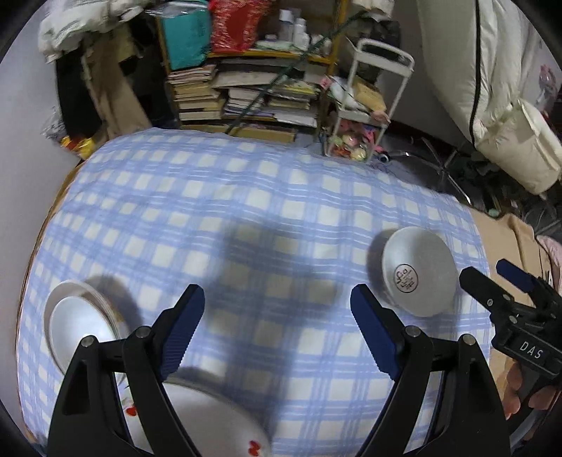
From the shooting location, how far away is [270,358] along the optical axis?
8.08 inches

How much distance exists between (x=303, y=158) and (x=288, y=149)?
0.034m

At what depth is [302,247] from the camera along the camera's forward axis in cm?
27.1

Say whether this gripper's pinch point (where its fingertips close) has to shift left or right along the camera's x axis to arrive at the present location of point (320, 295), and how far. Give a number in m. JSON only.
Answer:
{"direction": "right", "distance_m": 0.048}

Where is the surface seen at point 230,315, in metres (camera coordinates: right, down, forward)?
(-0.053, 0.095, 0.223)

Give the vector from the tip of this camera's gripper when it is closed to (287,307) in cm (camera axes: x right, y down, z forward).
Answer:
(1.1, 5.3, 10.2)

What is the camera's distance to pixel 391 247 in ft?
0.773

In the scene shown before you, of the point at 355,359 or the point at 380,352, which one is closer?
the point at 380,352

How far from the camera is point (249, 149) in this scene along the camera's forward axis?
350 mm

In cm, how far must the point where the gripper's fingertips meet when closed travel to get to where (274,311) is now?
11.5

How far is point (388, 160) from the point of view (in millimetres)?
935

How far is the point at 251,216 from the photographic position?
0.921ft

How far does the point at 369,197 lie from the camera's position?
0.311 meters

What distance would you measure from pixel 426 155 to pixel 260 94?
95.2 cm

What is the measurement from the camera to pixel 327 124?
3.047 ft

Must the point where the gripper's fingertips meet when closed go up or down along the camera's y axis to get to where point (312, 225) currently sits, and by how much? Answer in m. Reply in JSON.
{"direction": "up", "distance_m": 0.039}

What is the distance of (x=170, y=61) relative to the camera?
0.589m

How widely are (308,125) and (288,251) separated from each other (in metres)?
0.805

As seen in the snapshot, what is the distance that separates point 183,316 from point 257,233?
0.192 meters

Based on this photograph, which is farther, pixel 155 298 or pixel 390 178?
pixel 390 178

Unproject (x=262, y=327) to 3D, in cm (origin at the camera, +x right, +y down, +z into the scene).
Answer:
(-1.7, 10.8, 22.1)

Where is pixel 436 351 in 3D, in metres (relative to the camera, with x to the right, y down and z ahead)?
(0.062, 0.048, 0.058)

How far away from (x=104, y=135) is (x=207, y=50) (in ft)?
2.008

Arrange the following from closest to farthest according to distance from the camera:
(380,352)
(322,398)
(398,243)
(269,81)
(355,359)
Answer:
(380,352) < (322,398) < (355,359) < (398,243) < (269,81)

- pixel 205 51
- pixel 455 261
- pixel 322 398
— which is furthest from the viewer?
pixel 205 51

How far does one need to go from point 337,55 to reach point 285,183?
0.722 meters
